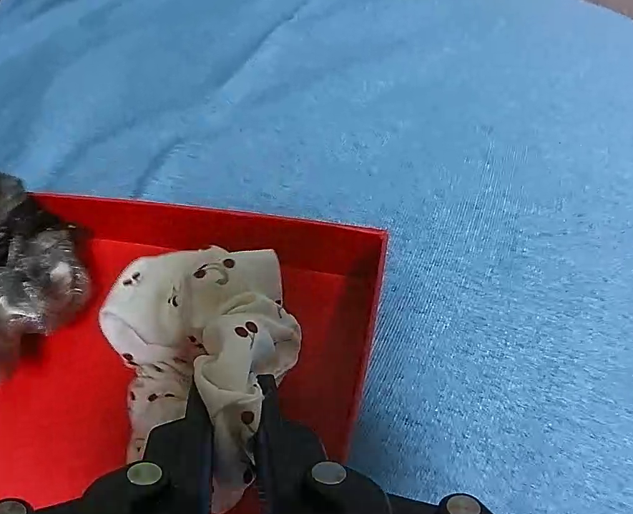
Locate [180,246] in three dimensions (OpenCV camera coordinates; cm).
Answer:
(-6.0, -0.5, 18.9)

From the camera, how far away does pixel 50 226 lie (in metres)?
0.170

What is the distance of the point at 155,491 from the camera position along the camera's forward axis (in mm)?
65

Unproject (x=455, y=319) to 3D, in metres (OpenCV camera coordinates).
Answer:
(0.057, 0.024, 0.171)

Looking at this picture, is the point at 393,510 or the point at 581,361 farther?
the point at 581,361

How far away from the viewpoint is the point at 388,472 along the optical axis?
0.470 ft

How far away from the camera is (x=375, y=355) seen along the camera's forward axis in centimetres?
16.6

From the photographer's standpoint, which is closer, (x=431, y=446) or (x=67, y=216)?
(x=431, y=446)

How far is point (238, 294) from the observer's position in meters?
0.120

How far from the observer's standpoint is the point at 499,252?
7.26 inches

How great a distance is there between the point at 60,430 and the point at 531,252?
22.0 centimetres

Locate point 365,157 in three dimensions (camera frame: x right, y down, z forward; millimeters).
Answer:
(25, -49, 216)

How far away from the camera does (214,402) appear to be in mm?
94

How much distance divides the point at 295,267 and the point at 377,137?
8.9 centimetres

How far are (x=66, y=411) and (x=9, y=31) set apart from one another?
42.6 cm

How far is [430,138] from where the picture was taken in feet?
0.721

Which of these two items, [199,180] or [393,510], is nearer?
[393,510]

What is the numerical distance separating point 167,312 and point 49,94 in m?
0.261

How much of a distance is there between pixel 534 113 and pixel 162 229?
0.711 ft

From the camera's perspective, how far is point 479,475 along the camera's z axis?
139 millimetres

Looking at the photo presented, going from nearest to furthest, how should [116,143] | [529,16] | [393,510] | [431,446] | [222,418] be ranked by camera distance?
[393,510] → [222,418] → [431,446] → [116,143] → [529,16]

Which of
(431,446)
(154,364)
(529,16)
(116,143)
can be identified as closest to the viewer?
(154,364)

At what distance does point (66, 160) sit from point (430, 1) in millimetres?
293
